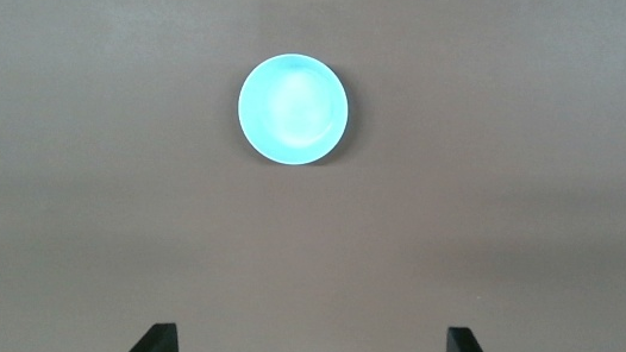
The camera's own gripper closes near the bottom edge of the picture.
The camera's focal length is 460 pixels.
[INFO] the light blue bowl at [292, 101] vertical misalignment, end effector frame: up by 95 mm
[INFO] the light blue bowl horizontal offset from tool tip: left by 50 mm
[INFO] camera depth of the light blue bowl: 539 mm
